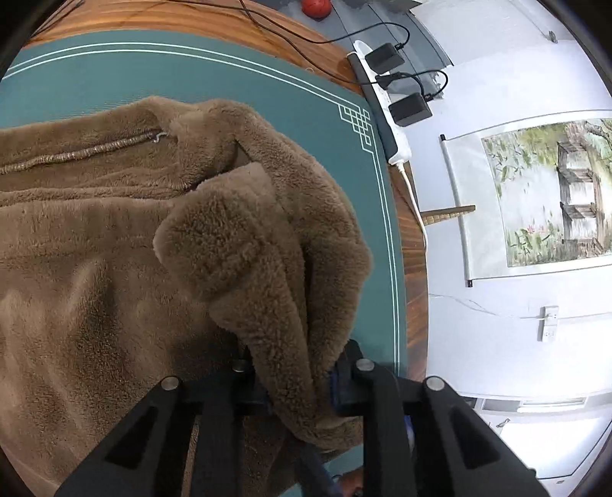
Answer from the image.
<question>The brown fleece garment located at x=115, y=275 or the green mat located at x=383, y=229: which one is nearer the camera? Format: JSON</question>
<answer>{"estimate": "brown fleece garment"}</answer>
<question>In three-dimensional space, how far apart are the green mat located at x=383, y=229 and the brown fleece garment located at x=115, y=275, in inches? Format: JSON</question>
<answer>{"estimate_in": 12.0}</answer>
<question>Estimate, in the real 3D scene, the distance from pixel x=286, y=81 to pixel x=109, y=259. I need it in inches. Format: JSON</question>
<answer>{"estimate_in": 10.5}</answer>
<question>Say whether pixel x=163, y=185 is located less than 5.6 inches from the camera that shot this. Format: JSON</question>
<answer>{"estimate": true}</answer>
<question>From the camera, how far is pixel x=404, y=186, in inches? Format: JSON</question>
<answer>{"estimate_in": 15.0}</answer>
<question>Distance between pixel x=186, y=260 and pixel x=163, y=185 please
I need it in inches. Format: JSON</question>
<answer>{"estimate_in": 2.5}</answer>
